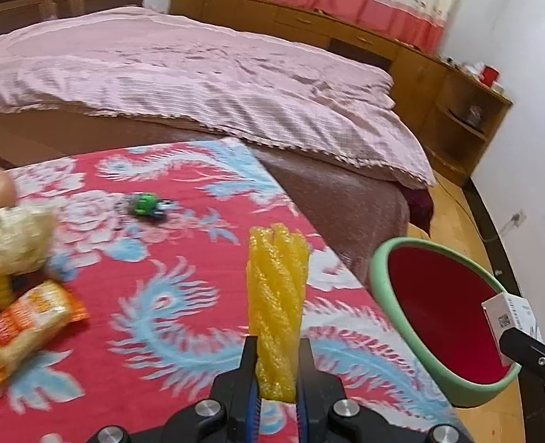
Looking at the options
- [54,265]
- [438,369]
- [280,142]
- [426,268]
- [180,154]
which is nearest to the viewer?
[54,265]

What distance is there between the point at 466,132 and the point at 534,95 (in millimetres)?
727

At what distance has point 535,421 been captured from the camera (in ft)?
2.283

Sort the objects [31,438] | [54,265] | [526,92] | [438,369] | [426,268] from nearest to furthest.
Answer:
[31,438] → [54,265] → [438,369] → [426,268] → [526,92]

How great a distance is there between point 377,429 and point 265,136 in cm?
69.4

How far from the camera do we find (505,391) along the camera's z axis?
84.8cm

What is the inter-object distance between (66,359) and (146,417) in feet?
0.234

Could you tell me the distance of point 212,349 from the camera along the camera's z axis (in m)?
0.210

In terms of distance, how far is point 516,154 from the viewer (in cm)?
151.7

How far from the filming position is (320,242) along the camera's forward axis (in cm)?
33.0

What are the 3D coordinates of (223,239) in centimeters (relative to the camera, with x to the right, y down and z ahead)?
(-4.6, 1.6, 29.9)

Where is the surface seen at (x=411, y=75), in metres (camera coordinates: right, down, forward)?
(1.176, -1.303, 2.400)

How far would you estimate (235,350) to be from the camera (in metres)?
0.213

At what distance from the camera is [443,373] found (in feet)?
0.803

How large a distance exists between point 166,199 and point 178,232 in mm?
55

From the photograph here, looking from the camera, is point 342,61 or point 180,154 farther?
point 342,61

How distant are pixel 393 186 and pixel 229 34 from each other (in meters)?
1.620

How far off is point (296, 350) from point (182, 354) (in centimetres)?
13.2

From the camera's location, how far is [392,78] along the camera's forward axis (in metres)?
2.524

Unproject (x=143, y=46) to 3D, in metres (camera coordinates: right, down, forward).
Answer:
(-0.576, -0.808, 1.218)

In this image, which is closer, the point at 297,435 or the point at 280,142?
the point at 297,435

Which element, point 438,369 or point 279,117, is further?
point 279,117

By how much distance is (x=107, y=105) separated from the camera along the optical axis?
730mm
